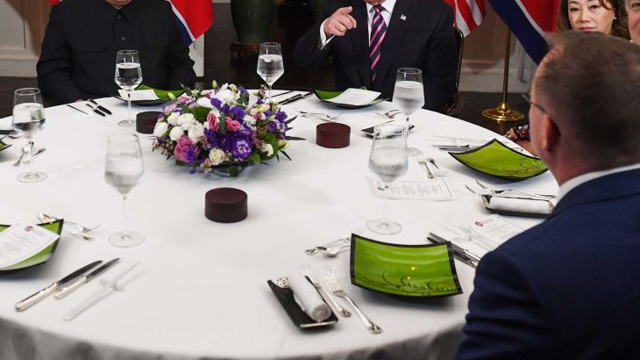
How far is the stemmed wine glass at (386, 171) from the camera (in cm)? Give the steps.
Edge pixels: (390, 121), (386, 235)
Actual span ≈ 24.7 cm
Span in the image = √((390 − 386)² + (235 − 121)²) = 114 px
Focal length ≈ 830 px
Depth = focal length × actual span ÷ span in the image = 830 × 24.7 ÷ 114 = 179.8 cm
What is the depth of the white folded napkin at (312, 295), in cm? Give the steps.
Edge pixels: (291, 274), (325, 320)
Actual span ≈ 10.4 cm
Span in the image = √((325 − 291)² + (320 − 274)²) = 57 px
Depth = focal length × actual span ÷ span in the image = 830 × 10.4 ÷ 57 = 151.4 cm
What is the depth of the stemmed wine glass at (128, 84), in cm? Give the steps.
Edge pixels: (128, 50), (128, 127)
Actual span ≈ 23.7 cm
Span in the image = 127 − 50 = 77 px
Depth = focal length × actual span ÷ span in the image = 830 × 23.7 ÷ 77 = 255.5 cm
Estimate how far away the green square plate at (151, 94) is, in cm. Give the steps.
Edge pixels: (117, 89), (183, 93)
Actual span ≈ 23.5 cm
Span in the image = √((183 − 117)² + (93 − 89)²) = 66 px
Depth = focal length × actual span ÷ span in the image = 830 × 23.5 ÷ 66 = 295.5 cm
